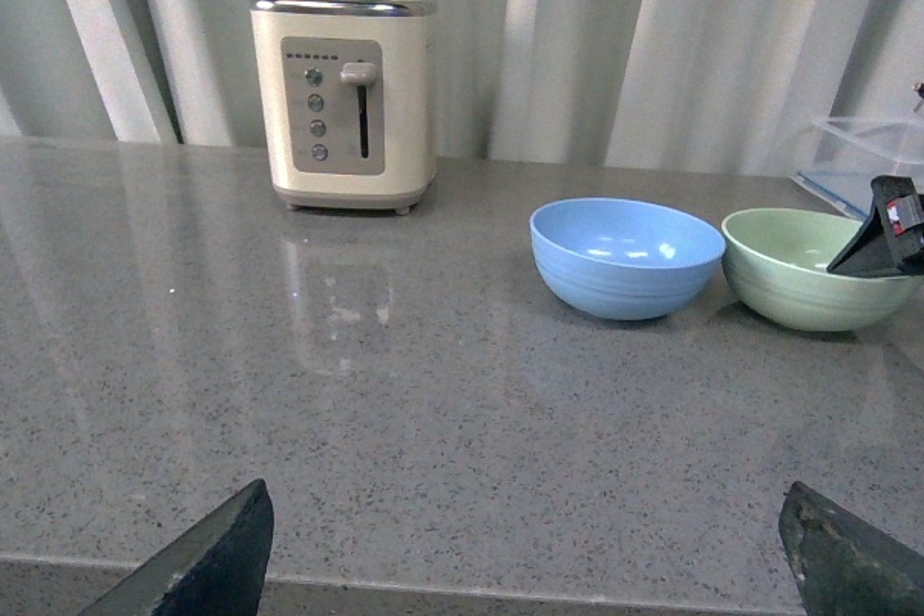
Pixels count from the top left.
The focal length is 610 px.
Measured left/right from the fingertips, the green bowl at pixel 812,296 sits 8 inches right.
Measured left/right from the fingertips, the blue bowl at pixel 629,275 sits 4 inches right.
Measured along the approach axis, the fingertips are short of the green bowl at pixel 812,296 by 11 inches.
